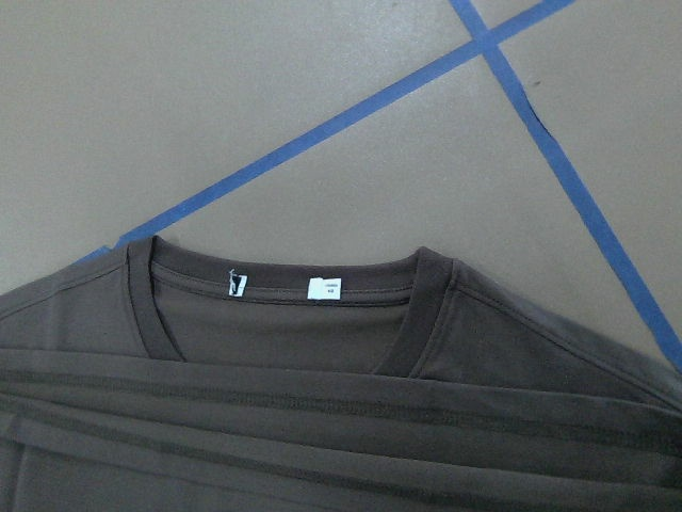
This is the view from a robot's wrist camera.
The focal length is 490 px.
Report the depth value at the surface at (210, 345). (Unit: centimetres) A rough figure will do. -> Around 29 centimetres
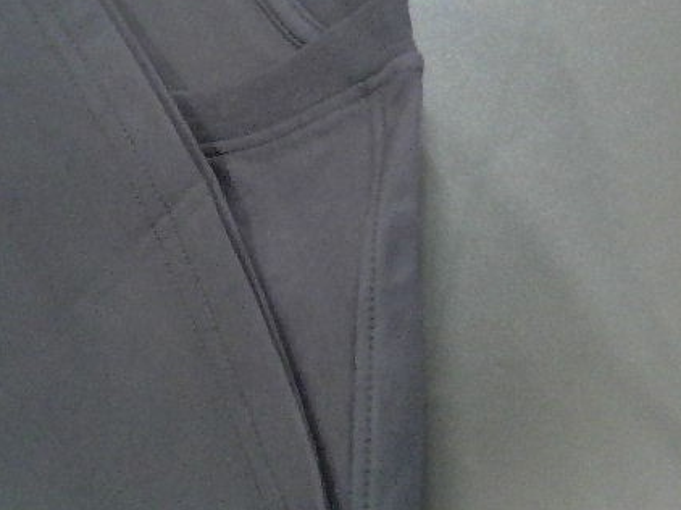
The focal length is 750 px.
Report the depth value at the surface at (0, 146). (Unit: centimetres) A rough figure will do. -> Around 24 centimetres
